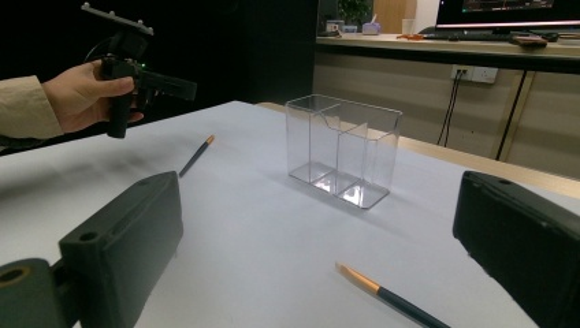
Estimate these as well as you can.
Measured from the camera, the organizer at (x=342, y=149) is 32.4 centimeters away.
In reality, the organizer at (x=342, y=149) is 13.6 centimeters wide.
